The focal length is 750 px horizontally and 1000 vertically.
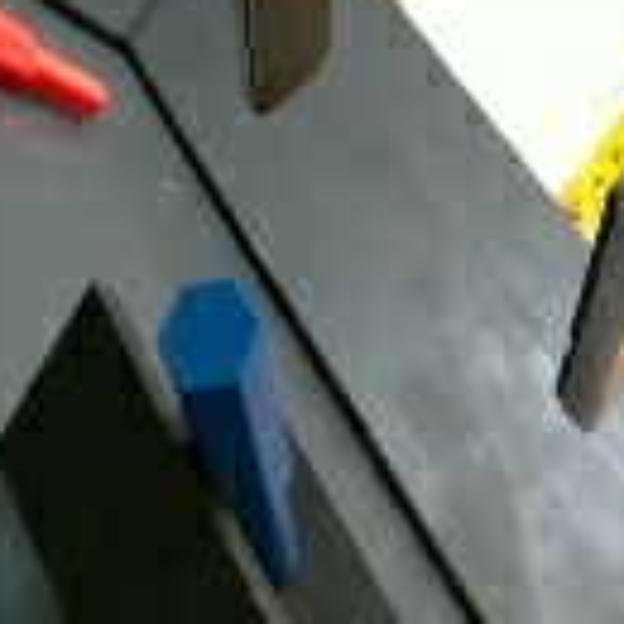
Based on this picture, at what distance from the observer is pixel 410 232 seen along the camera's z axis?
479 mm

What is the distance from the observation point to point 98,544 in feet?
0.63

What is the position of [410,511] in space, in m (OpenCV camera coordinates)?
(0.053, 0.081, 0.400)

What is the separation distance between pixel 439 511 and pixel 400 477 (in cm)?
2.5

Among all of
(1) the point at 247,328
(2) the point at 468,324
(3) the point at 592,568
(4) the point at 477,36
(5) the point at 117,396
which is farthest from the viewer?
(4) the point at 477,36

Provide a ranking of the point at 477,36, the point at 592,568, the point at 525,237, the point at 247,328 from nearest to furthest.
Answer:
the point at 247,328 → the point at 592,568 → the point at 525,237 → the point at 477,36

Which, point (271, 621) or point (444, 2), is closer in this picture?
point (271, 621)

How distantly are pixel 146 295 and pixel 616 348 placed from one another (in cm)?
25.9

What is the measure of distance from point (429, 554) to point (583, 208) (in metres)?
0.25

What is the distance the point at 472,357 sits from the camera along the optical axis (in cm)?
44.1

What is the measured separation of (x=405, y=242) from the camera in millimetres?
475

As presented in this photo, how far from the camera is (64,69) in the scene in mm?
382

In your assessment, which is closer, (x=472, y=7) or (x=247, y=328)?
(x=247, y=328)

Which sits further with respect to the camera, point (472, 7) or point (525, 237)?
point (472, 7)

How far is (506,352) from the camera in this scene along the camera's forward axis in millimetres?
445

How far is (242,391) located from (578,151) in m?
0.50

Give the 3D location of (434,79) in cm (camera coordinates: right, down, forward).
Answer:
(8.9, -12.6, 54.5)

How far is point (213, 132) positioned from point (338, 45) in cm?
11.1

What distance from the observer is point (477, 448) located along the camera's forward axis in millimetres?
414

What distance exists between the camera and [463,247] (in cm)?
47.8

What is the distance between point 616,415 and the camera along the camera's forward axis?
1.424 feet

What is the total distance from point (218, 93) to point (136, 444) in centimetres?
35.4

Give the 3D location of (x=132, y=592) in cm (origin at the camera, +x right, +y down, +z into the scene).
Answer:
(-4.3, 5.1, 18.4)
